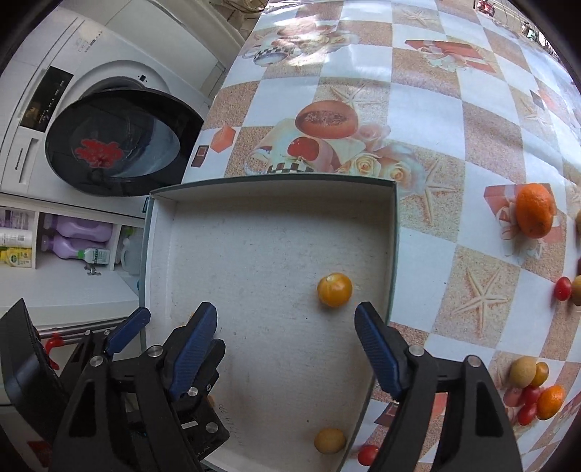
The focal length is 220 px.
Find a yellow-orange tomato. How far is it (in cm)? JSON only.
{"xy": [334, 289], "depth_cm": 13.4}
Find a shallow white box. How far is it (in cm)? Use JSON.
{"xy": [254, 192], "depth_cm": 16.5}
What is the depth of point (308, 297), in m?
0.152
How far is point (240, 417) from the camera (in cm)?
16.5
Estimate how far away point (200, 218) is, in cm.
19.4
